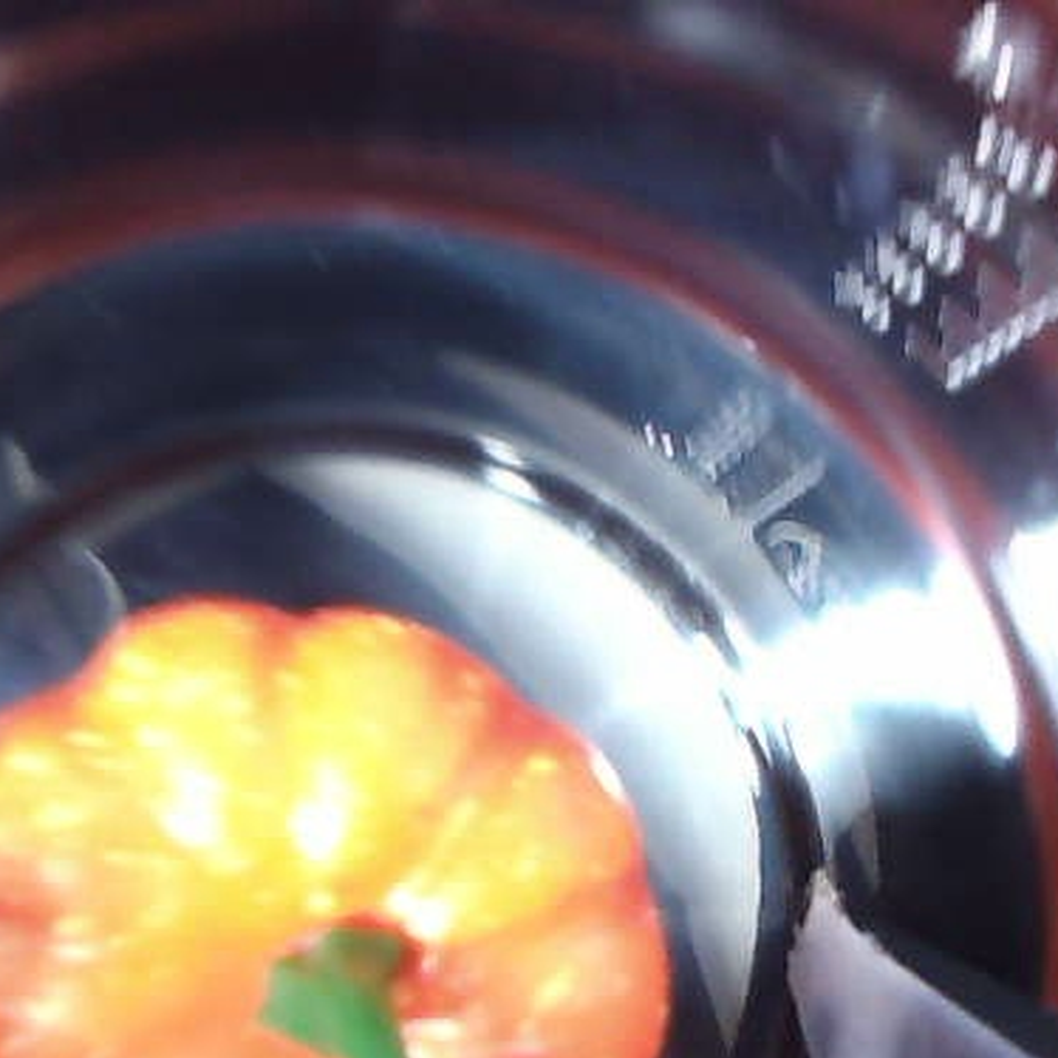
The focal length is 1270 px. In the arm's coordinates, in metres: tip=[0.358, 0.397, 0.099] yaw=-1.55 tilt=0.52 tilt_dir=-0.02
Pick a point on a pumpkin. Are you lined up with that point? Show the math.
Pumpkin: at (298, 977)
Where the gripper would land: (352, 922)
Offset right in the picture ≈ -0.005 m
Offset up in the picture ≈ -0.003 m
Picture right, in the arm's axes = (cos(yaw), sin(yaw)) = (cos(-1.55), sin(-1.55)) = (0.021, -1.000)
Picture up, in the arm's axes = (-sin(yaw), cos(yaw)) = (1.000, 0.021)
Move = offset right * picture right + offset up * picture up = -0.005 * (0.021, -1.000) + (-0.003) * (1.000, 0.021) = (-0.003, 0.005) m
Target = tip + move = (0.358, 0.397) + (-0.003, 0.005) = (0.355, 0.402) m
Distance to move = sqrt((-0.003)^2 + 0.005^2) = 0.006 m
Lined up (within 0.02 m)? 0.006 < 0.02, so yes
